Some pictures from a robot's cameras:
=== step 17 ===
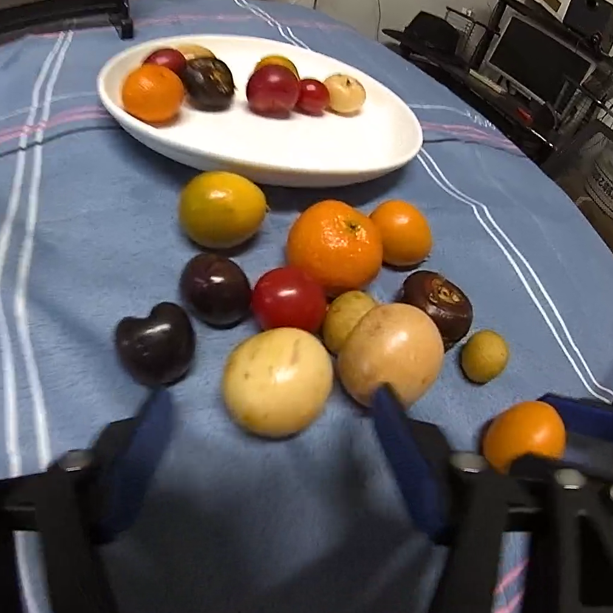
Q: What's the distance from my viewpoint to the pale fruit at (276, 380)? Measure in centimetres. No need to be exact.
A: 11
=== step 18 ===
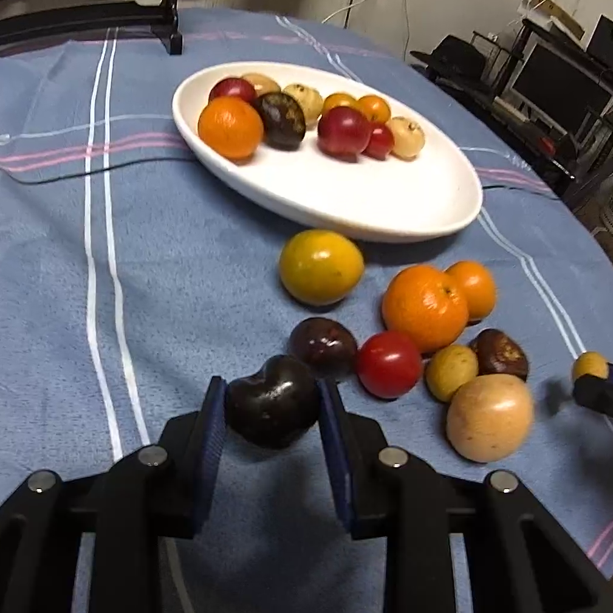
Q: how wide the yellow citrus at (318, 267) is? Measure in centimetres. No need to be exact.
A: 4
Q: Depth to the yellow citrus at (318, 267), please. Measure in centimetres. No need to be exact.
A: 17
